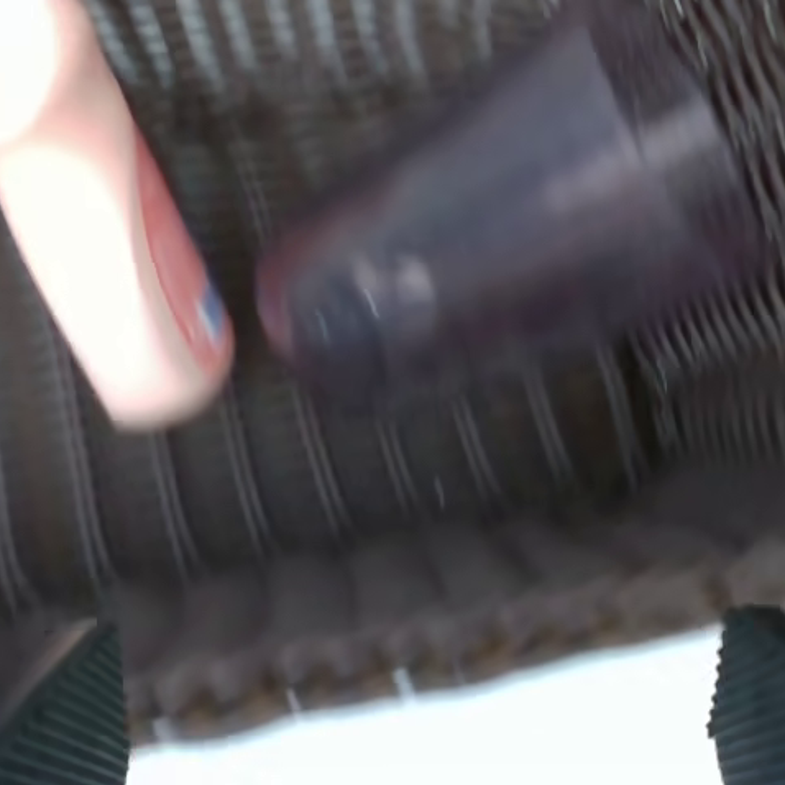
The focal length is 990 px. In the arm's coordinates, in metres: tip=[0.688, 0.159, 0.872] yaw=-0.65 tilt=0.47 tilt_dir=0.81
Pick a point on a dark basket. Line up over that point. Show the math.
Dark basket: at (281, 534)
Where the gripper would land: (374, 542)
Offset right in the picture ~ -0.025 m
Offset up in the picture ~ 0.002 m
Picture right, in the arm's axes = (cos(yaw), sin(yaw)) = (cos(-0.65), sin(-0.65)) = (0.796, -0.605)
Picture up, in the arm's axes = (-sin(yaw), cos(yaw)) = (0.605, 0.796)
Move = offset right * picture right + offset up * picture up = -0.025 * (0.796, -0.605) + 0.002 * (0.605, 0.796) = (-0.019, 0.017) m
Target = tip + move = (0.688, 0.159) + (-0.019, 0.017) = (0.669, 0.176) m
Length of the move = sqrt((-0.019)**2 + 0.017**2) = 0.025 m
Lined up before the move (within 0.02 m)? 0.025 >= 0.02, so no
